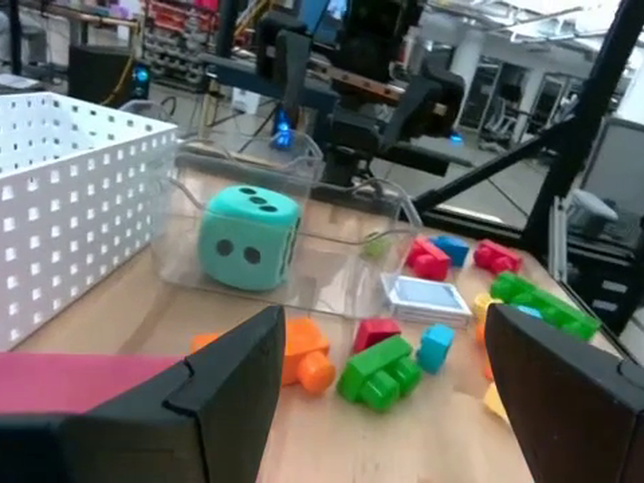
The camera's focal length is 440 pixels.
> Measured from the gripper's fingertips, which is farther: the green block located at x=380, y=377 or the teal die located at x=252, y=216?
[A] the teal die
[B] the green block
[A] the teal die
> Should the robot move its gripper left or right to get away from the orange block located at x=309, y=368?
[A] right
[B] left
[A] right
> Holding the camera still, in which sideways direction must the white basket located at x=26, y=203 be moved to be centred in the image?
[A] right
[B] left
[A] right
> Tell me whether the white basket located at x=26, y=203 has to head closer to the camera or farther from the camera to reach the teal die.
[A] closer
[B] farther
[B] farther
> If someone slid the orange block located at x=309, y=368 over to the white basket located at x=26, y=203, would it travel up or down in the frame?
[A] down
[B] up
[B] up
